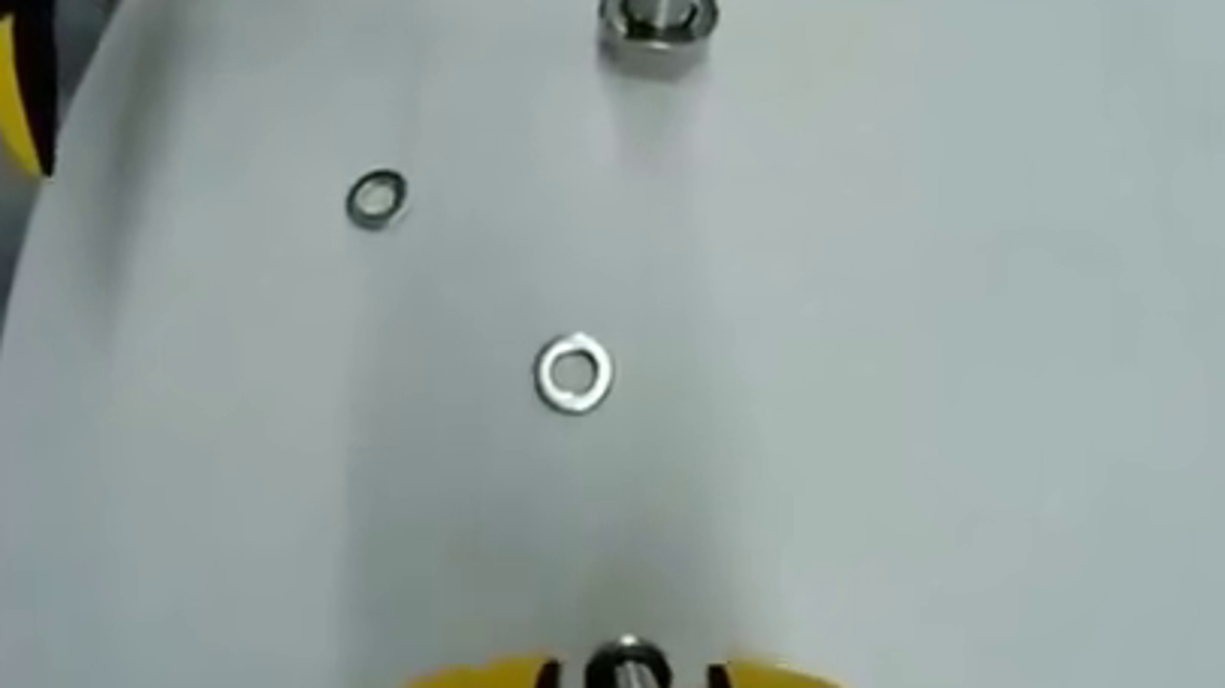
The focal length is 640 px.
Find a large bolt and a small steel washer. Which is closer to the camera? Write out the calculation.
Large bolt: at (626, 677), depth ≈ 13.1 cm
Small steel washer: at (571, 402), depth ≈ 15.4 cm
Comparison: 13.1 < 15.4
Closer to the camera: large bolt
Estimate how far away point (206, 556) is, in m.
0.141
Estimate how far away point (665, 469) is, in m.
0.151
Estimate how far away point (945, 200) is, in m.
0.173
